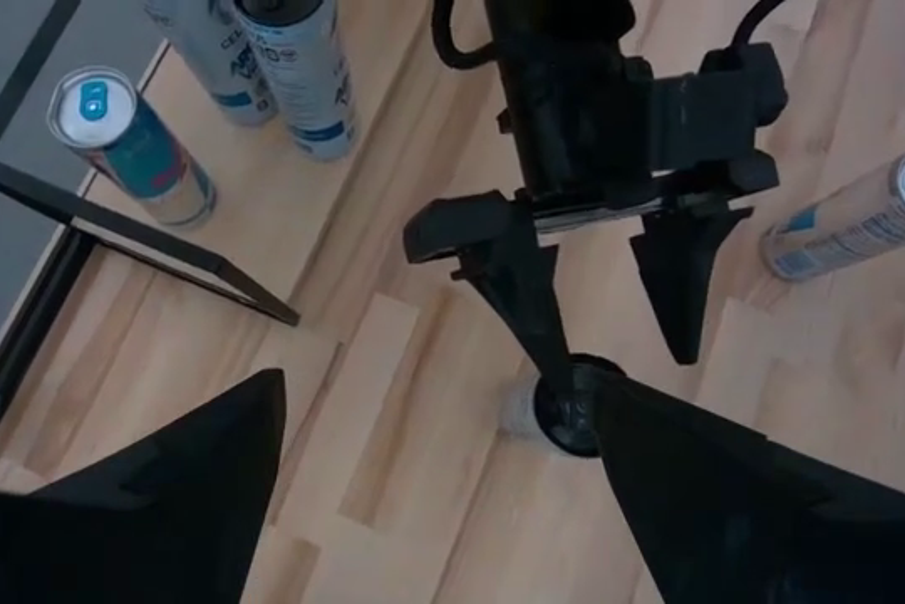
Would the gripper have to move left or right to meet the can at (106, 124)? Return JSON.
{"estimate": "left"}
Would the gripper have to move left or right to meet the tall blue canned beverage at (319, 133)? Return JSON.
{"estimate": "left"}
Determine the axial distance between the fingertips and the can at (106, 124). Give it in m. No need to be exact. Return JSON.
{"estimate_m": 0.23}
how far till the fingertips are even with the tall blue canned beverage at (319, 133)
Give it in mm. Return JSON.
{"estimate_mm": 320}
